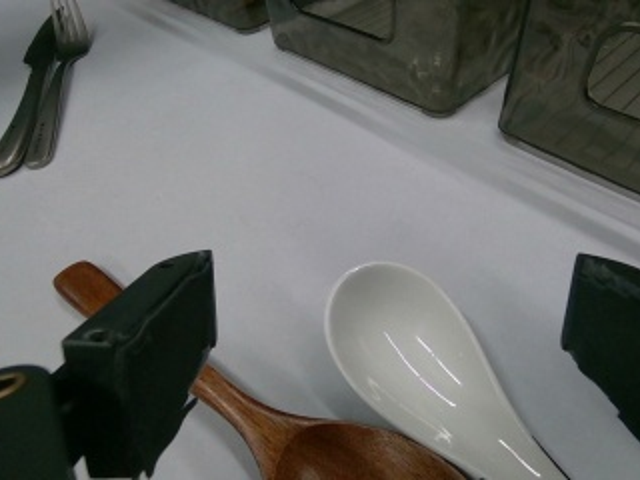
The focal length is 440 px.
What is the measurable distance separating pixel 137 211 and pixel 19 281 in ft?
0.177

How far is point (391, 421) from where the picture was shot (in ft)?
0.378

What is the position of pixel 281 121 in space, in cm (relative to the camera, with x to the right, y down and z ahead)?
(-2.1, -6.6, 24.1)

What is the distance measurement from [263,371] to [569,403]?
0.094 metres

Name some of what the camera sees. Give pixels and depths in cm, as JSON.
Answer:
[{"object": "brown wooden spoon", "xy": [253, 421], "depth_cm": 12.2}, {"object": "shiny white spoon", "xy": [423, 351], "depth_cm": 13.3}]

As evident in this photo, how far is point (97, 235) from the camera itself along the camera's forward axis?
0.199 meters

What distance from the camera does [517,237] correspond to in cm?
16.6

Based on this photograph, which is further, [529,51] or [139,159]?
[139,159]

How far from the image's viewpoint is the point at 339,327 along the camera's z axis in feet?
0.427

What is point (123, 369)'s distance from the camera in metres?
0.059

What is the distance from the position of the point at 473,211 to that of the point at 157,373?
146 mm

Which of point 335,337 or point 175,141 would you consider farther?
point 175,141

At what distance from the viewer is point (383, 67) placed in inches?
9.14

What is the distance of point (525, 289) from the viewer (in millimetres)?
150

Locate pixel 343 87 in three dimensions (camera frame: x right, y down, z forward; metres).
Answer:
(0.014, -0.090, 0.256)

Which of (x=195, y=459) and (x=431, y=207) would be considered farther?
(x=431, y=207)

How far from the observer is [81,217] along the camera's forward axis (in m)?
0.209

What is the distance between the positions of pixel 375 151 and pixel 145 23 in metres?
0.264
